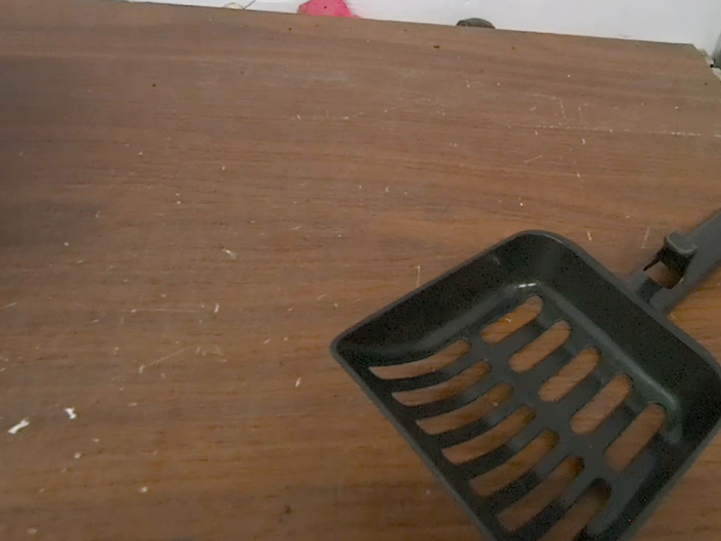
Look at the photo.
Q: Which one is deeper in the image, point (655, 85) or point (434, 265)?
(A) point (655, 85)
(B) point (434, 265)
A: A
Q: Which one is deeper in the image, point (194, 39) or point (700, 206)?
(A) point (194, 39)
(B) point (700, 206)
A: A
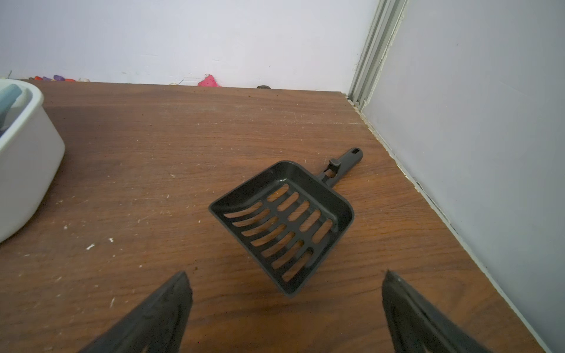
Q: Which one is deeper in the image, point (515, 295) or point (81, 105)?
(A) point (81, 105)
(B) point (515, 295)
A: A
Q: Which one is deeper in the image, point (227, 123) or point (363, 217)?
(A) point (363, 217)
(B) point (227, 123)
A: B
